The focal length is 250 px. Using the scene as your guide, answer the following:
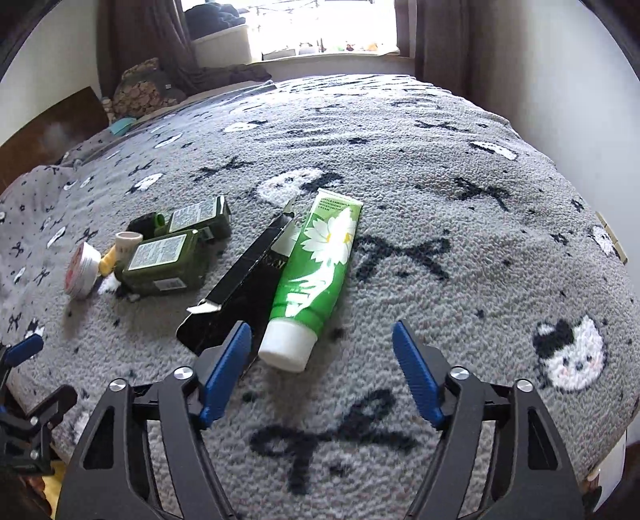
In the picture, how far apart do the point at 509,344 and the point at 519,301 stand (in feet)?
0.129

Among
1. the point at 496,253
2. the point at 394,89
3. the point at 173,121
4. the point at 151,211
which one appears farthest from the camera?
the point at 173,121

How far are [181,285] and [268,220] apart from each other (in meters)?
0.098

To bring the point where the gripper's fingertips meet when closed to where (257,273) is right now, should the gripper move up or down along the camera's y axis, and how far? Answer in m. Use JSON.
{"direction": "up", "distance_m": 0.031}

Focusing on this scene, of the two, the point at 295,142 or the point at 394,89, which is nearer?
the point at 295,142

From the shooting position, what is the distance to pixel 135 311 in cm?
16.8

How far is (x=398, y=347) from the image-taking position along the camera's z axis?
0.106 meters

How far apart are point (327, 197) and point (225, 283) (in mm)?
120

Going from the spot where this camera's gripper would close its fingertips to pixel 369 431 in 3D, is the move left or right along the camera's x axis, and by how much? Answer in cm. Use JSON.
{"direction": "right", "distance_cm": 2.4}

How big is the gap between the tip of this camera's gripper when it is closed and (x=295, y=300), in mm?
23

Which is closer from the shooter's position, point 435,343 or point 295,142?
point 435,343

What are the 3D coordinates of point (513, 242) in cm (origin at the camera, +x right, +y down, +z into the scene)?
(17.5, -1.8, 17.0)

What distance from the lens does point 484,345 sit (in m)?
0.121

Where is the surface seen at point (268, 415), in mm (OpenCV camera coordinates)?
(-27, 81, 112)

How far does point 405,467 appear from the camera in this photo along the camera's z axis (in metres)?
0.085

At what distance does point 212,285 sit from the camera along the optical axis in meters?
0.179

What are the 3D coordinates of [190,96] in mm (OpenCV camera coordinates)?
(-802, -1044, 1122)

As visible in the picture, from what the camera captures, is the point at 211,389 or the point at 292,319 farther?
the point at 292,319

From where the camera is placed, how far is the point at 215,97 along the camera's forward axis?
2.644ft

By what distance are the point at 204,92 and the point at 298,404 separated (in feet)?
5.295

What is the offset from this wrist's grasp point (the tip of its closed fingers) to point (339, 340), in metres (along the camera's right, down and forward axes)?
(0.011, 0.008, 0.010)

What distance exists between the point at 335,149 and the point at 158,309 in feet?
0.909

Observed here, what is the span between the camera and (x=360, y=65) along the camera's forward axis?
110.0cm

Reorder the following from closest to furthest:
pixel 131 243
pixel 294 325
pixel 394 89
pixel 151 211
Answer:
pixel 294 325 < pixel 131 243 < pixel 151 211 < pixel 394 89

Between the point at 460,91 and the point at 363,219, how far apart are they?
150.9 cm

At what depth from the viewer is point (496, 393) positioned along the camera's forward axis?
0.207 ft

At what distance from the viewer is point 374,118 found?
15.28 inches
